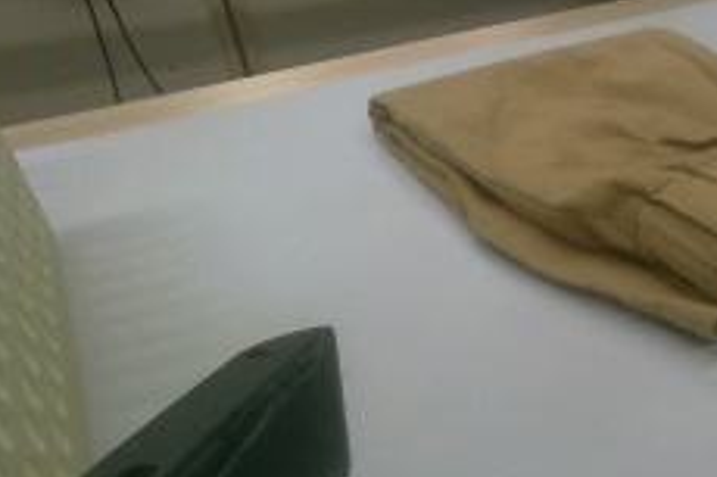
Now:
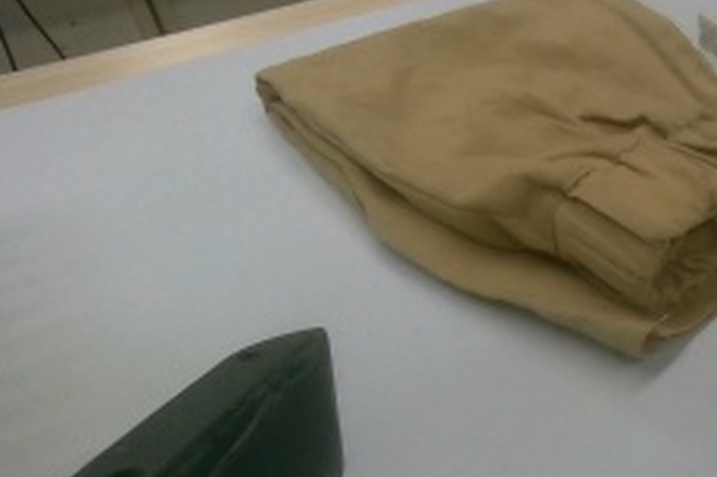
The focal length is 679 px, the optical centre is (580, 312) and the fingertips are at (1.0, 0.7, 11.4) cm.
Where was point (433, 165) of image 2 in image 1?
[530, 173]
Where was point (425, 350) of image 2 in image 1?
[518, 329]
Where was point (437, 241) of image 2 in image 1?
[531, 239]
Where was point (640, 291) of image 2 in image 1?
[713, 282]
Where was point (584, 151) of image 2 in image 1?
[663, 165]
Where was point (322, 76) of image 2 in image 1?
[430, 100]
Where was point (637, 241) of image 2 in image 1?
[713, 237]
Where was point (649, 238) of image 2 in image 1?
out of view
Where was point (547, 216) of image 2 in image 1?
[631, 217]
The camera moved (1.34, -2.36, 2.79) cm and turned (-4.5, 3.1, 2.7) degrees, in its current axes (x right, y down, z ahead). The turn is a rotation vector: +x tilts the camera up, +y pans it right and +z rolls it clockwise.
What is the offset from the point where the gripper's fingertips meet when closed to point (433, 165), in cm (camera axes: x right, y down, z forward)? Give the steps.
Match in image 1: (530, 173)
Lens distortion: small
Corrected for the turn = (530, 173) rotated by (4.5, -3.1, -2.7) degrees = (484, 119)
Parallax in x = 484 - 433 = 51 px
Pixels from centre = 484 - 580 = -96 px
Depth = (focal length * move right - pixels from centre * move ahead) / parallax = (679 * 1.34 - (-96) * 2.79) / 51 = (909.86 - (-267.84)) / 51 = 1177.7 / 51 = 23.1 cm
Right of the camera = (x - centre x) * depth / focal length = (433 - 580) * 23.1 / 679 = -5.0 cm
Down from the camera = (y - centre y) * depth / focal length = (165 - 312) * 23.1 / 679 = -5.0 cm
From the fingertips = (right, down, depth) - fingertips = (-5.0, -5.0, 23.1) - (1.0, 0.7, 11.4) = (-6.0, -5.7, 11.7) cm
If I closed now, would that point be between the fingertips? no
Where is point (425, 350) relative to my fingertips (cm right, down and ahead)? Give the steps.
Match in image 1: (518, 329)
Lens distortion: small
Corrected for the turn = (518, 329) rotated by (4.5, -3.1, -2.7) degrees = (480, 279)
Parallax in y = 279 - 350 = -71 px
Pixels from centre = 279 - 312 = -33 px
Depth = (focal length * move down - pixels from centre * move ahead) / parallax = (679 * (-2.36) - (-33) * 2.79) / (-71) = (-1602.44 - (-92.07)) / (-71) = -1510.37 / (-71) = 21.3 cm
Right of the camera = (x - centre x) * depth / focal length = (425 - 580) * 21.3 / 679 = -4.9 cm
Down from the camera = (y - centre y) * depth / focal length = (350 - 312) * 21.3 / 679 = 1.2 cm
From the fingertips = (right, down, depth) - fingertips = (-4.9, 1.2, 21.3) - (1.0, 0.7, 11.4) = (-5.9, 0.5, 9.9) cm
If I closed now, would that point be between the fingertips? no
